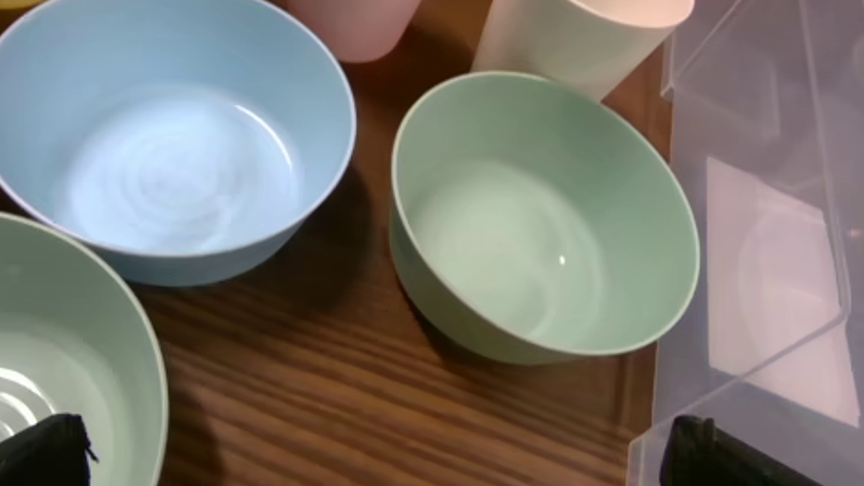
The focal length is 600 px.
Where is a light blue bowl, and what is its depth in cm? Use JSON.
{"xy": [163, 100], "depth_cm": 25.1}
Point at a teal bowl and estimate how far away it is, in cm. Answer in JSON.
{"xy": [545, 237], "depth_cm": 26.2}
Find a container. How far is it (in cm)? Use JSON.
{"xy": [815, 350], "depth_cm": 14.1}
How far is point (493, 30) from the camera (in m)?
0.259
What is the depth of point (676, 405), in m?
0.204
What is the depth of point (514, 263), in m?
0.251
